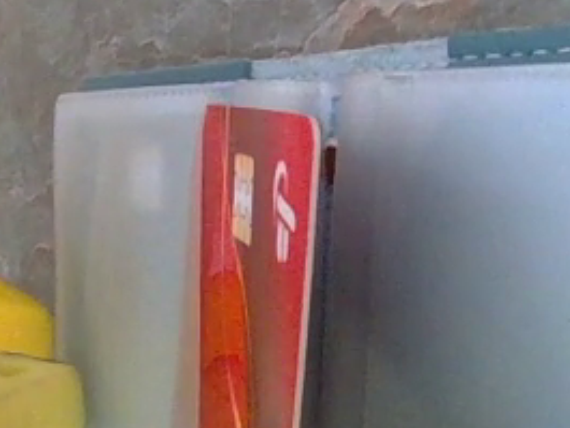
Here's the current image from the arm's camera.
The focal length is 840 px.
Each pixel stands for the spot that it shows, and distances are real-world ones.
What distance is there between the spot at <358, 175> and the spot at <220, 177>? Reply in plain English. Answer: Straight-line distance, the spot at <358, 175> to the spot at <220, 177>: 1.9 centimetres.
From where the camera stands, is the spot at <155, 340> or the spot at <358, 175> closer? Use a full sentence. Answer: Of the spot at <155, 340> and the spot at <358, 175>, the camera is closer to the spot at <358, 175>.
i need the depth for the spot at <39, 9>
Use a full sentence. Answer: The camera sees the spot at <39, 9> at a depth of 20.9 centimetres.
